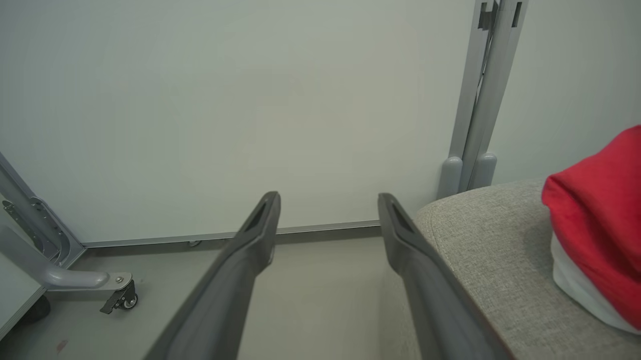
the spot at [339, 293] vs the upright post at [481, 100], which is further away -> It would be the spot at [339, 293].
